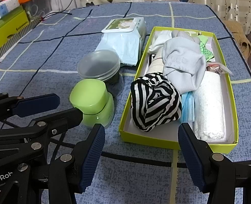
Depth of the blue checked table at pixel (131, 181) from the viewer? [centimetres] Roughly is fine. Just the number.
18

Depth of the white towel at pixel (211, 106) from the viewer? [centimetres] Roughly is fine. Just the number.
19

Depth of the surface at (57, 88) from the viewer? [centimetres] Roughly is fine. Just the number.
30

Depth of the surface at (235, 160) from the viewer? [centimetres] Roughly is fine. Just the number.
17

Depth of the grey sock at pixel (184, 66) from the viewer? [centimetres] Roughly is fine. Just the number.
19

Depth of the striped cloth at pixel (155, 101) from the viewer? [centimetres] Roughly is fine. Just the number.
19

